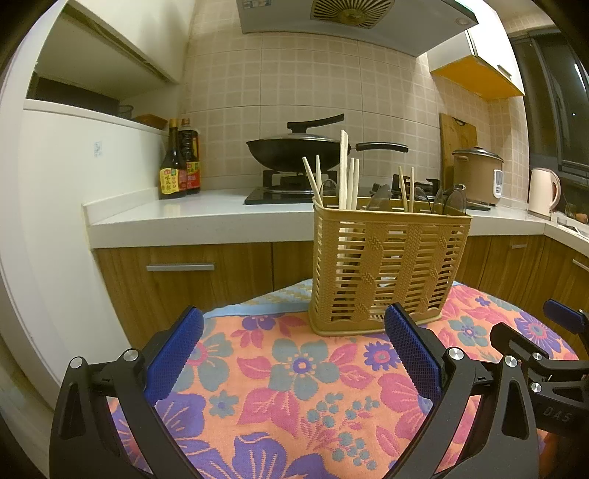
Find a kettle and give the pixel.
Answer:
(543, 191)

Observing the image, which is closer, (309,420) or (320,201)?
(309,420)

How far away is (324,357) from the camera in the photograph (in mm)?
211

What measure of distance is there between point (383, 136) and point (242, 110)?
636mm

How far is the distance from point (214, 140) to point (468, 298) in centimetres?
98.0

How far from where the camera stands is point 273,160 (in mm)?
578

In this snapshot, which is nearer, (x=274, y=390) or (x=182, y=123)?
(x=274, y=390)

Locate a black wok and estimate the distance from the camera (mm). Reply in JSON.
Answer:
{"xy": [295, 147], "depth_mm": 524}

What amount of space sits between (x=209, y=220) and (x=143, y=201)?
0.39m

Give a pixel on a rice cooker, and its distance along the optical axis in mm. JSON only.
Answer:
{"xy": [477, 173], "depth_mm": 686}

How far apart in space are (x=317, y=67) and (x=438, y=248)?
3.163 feet

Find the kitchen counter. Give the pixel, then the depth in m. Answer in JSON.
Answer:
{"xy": [206, 217], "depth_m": 0.350}

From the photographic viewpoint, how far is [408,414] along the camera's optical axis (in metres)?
0.14

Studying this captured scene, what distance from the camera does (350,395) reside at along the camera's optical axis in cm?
16.4

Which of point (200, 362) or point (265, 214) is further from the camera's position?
point (265, 214)

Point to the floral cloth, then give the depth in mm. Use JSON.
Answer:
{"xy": [295, 372], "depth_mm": 193}

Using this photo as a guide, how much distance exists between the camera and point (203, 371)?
7.23 inches

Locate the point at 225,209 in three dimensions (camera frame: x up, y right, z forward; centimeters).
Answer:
(6.2, -12.2, 38.9)

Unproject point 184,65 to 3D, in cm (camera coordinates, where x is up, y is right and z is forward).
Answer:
(80.4, -49.3, 68.8)

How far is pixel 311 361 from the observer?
0.680 feet

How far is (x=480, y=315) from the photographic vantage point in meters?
0.24

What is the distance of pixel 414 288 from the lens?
22.9 cm

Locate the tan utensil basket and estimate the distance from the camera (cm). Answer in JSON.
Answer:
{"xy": [387, 272], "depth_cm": 21.6}
